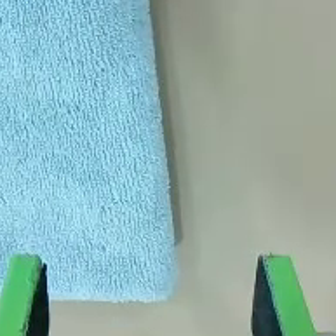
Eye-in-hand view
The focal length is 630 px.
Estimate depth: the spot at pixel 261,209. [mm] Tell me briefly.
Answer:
Maybe 252 millimetres.
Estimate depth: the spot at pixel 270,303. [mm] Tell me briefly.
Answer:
Maybe 125 millimetres.
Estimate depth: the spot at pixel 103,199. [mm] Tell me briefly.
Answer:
Maybe 235 millimetres.
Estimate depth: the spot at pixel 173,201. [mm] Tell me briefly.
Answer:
Maybe 255 millimetres.
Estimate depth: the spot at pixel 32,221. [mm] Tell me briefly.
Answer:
Maybe 244 millimetres.
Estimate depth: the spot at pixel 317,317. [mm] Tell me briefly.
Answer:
Maybe 270 millimetres.
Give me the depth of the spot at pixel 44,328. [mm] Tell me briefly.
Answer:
136 millimetres or so.
